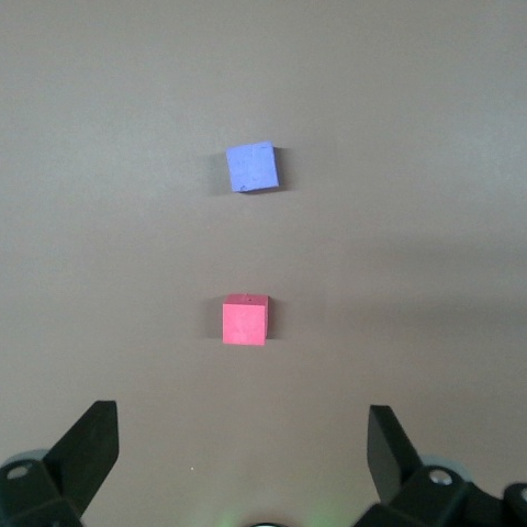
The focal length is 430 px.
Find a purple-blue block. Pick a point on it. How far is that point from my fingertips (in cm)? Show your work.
Where the fingertips would meet: pixel (243, 429), depth ≈ 16.4 cm
Purple-blue block: pixel (250, 161), depth ≈ 56.5 cm
Ahead = object depth - fingertip depth = 56.5 - 16.4 = 40.1 cm
Right of the fingertips ≈ -1.5 cm
Down from the fingertips ≈ -20.3 cm
Straight-line distance = √(ahead² + right² + down²) = √(40.1² + (-1.5)² + (-20.3)²) = 45.0 cm
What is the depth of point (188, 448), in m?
0.706
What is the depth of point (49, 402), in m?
0.707
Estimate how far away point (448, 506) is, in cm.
9.5
